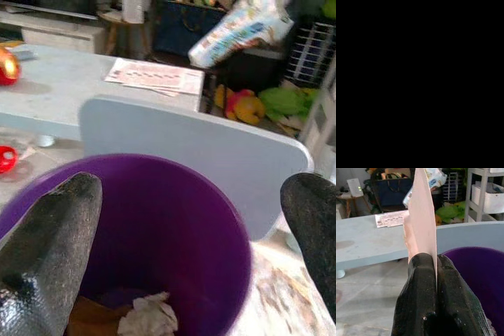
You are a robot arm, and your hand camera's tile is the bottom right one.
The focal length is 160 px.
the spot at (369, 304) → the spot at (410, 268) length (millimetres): 1068
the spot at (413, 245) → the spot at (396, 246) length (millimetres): 632
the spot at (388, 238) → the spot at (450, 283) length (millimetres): 787
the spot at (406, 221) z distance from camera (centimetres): 15
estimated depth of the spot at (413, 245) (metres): 0.14
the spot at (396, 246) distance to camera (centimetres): 76
